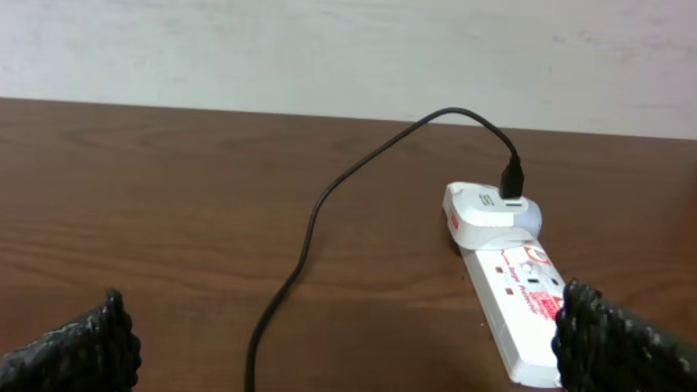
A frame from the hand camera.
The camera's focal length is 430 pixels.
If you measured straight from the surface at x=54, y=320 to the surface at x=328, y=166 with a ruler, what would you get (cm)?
29.3 centimetres.
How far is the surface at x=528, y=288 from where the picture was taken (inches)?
12.1 inches.
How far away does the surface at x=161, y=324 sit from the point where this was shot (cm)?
29.1 centimetres.
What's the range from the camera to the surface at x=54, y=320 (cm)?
28.6 centimetres.
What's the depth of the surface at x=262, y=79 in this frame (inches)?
23.1 inches.
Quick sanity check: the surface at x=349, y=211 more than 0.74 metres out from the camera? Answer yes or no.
No.
